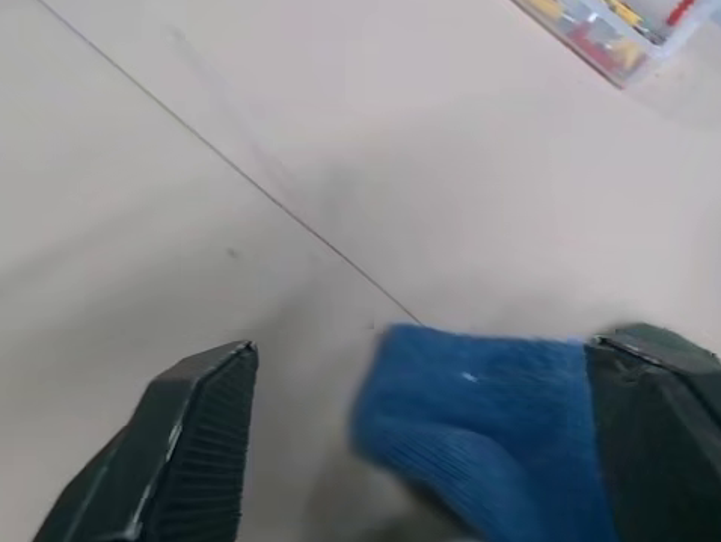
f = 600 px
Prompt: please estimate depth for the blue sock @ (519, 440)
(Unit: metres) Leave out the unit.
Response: 0.140

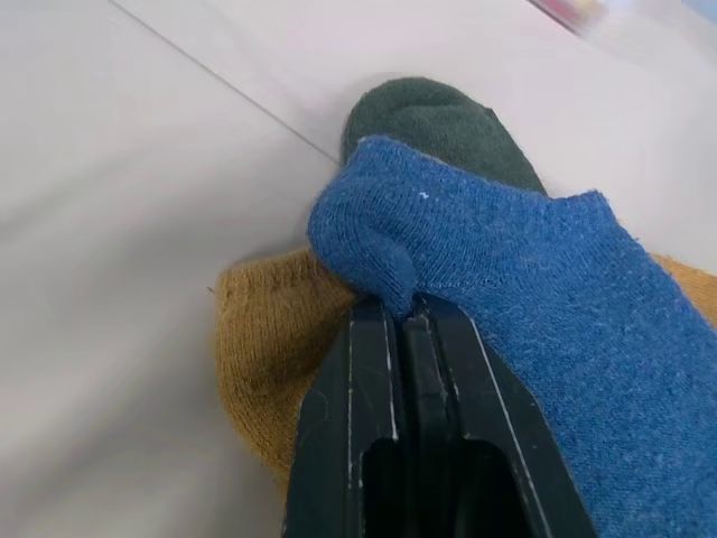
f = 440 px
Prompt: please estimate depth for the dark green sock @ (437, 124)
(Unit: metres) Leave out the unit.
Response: 0.150

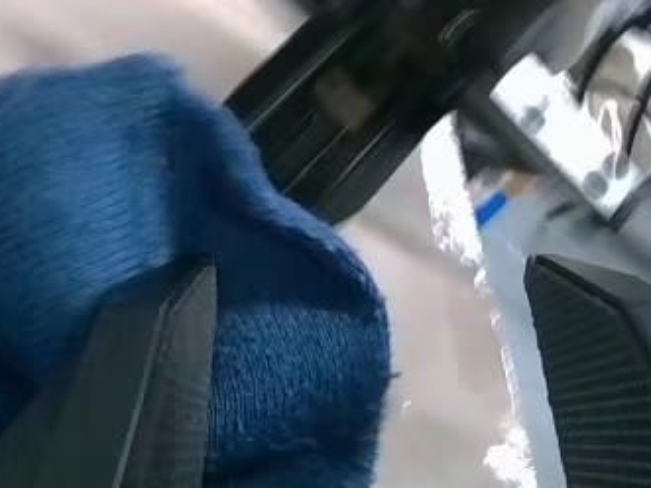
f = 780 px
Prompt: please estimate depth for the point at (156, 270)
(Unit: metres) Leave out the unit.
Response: 0.104

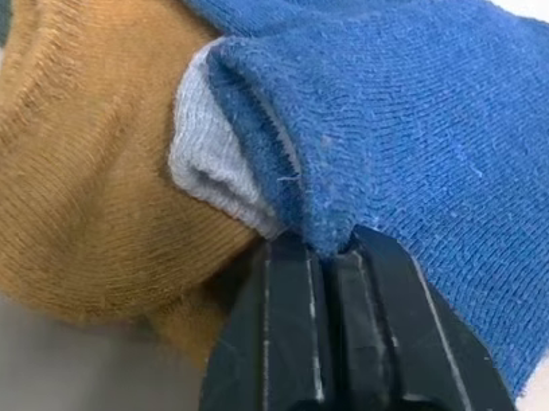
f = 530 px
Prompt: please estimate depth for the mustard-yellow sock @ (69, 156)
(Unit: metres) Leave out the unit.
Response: 0.099

